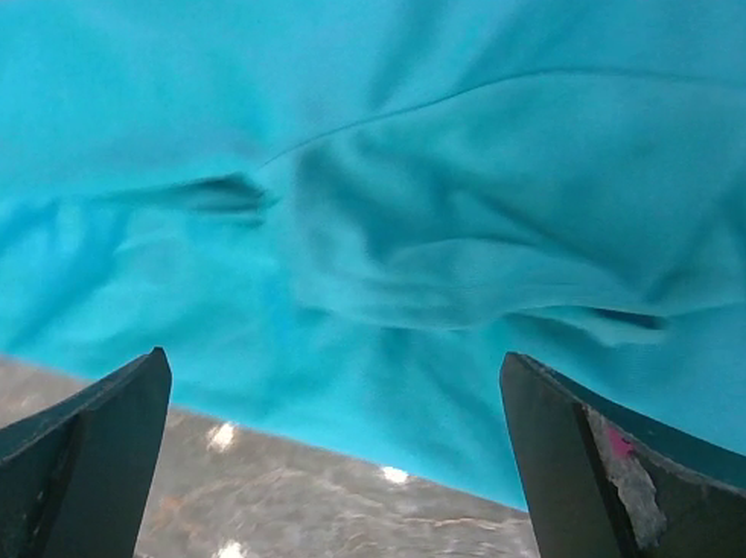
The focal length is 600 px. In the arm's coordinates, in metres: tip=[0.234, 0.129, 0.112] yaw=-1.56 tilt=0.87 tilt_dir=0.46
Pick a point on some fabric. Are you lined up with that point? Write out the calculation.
Fabric: pixel (346, 163)
Spot straight below the gripper: (417, 326)
Gap right in the image ≈ -0.030 m
Gap up in the image ≈ 0.056 m
Image right, in the arm's axes = (cos(yaw), sin(yaw)) = (cos(-1.56), sin(-1.56)) = (0.011, -1.000)
Image up, in the arm's axes = (-sin(yaw), cos(yaw)) = (1.000, 0.011)
Move = gap right × image right + gap up × image up = -0.030 × (0.011, -1.000) + 0.056 × (1.000, 0.011) = (0.056, 0.031) m
New position = tip + move = (0.234, 0.129) + (0.056, 0.031) = (0.290, 0.160) m
Length of the move = √(0.056² + 0.031²) = 0.064 m
Lined up (within 0.02 m)? 0.064 ≥ 0.02, so no
